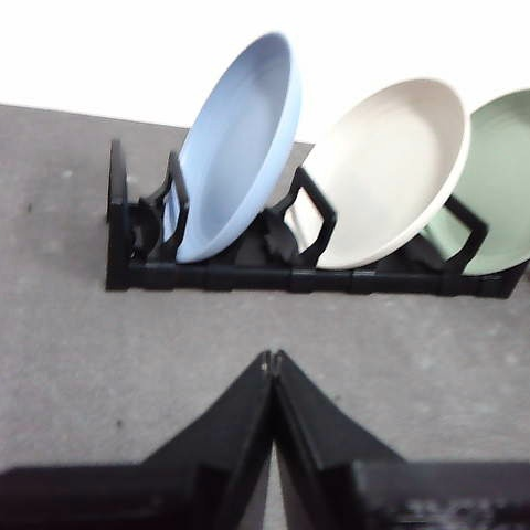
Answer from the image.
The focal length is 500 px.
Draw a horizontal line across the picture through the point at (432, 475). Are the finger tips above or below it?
The finger tips appear above the point at (432, 475) in the picture.

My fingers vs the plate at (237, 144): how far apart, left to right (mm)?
Probably 30 mm left.

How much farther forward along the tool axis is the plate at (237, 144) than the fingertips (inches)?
13.4 in or so.

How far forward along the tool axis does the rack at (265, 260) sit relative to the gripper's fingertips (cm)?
Roughly 32.8 cm ahead of the tips.

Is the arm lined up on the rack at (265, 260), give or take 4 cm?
No.

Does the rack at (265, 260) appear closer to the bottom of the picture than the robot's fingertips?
No.

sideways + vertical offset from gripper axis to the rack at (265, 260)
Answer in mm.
You'd move 6 mm left and 88 mm down.

